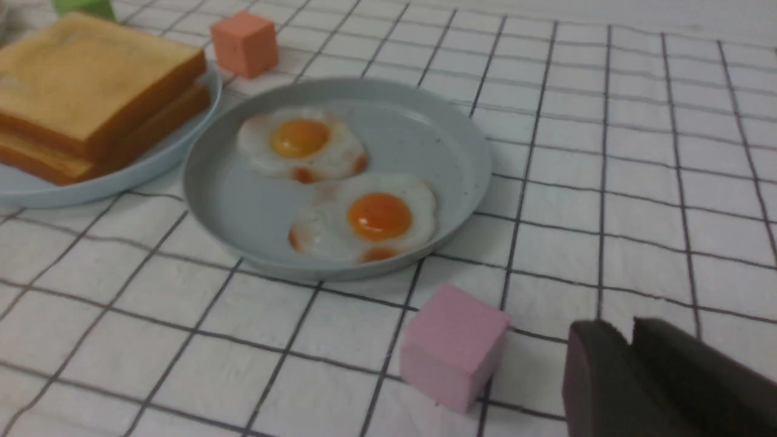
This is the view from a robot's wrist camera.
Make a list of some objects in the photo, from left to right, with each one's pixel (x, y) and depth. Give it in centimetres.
- light blue plate: [17, 188]; 34.0 cm
- toast slice: [59, 167]; 32.7 cm
- toast slice: [76, 85]; 34.6 cm
- orange cube: [245, 45]; 42.1 cm
- fried egg: [303, 144]; 36.0 cm
- fried egg: [367, 217]; 31.3 cm
- gray plate: [401, 127]; 39.0 cm
- pink cube: [456, 342]; 22.8 cm

